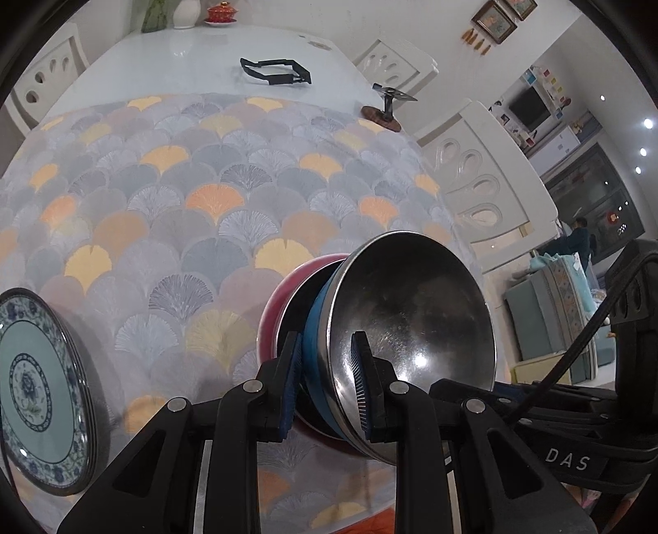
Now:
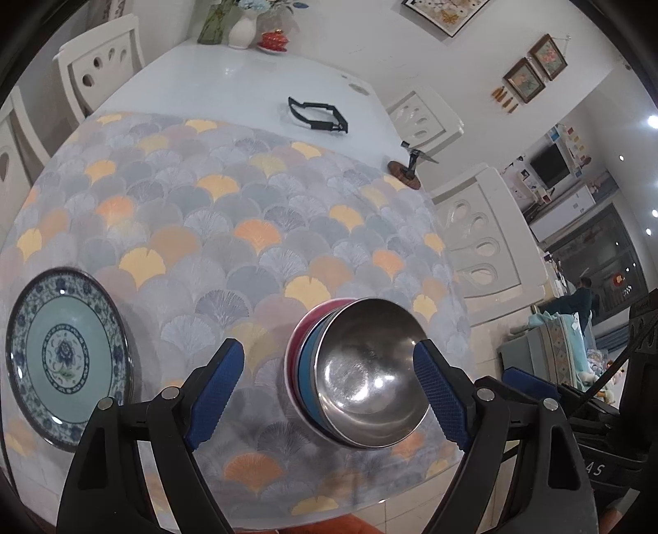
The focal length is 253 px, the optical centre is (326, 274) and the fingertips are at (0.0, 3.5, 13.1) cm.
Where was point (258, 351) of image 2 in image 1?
[230, 343]
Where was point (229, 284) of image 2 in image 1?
[185, 266]
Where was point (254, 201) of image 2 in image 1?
[208, 164]
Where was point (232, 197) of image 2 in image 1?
[182, 166]
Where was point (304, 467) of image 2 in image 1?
[316, 476]
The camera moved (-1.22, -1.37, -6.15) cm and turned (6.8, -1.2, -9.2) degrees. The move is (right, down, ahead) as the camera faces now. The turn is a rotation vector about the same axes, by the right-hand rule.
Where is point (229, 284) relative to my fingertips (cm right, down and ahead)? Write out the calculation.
Same point in image 1: (185, 266)
Lens distortion: too large to triangulate
Depth ≈ 25.6 cm
Right of the camera ≈ -10.3 cm
Down from the camera ≈ 1.1 cm
Offset = (right, down, depth) − fingertips = (-10.3, 1.1, 25.6) − (0.0, 3.5, 13.1) = (-10.3, -2.4, 12.5) cm
Would the fingertips close on that exact spot? no
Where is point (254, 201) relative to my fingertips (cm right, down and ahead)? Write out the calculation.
Same point in image 1: (208, 164)
Lens distortion: too large to triangulate
Depth ≈ 31.5 cm
Right of the camera ≈ -9.4 cm
Down from the camera ≈ -9.8 cm
Offset = (right, down, depth) − fingertips = (-9.4, -9.8, 31.5) − (0.0, 3.5, 13.1) = (-9.4, -13.3, 18.4) cm
Would the fingertips close on that exact spot? no
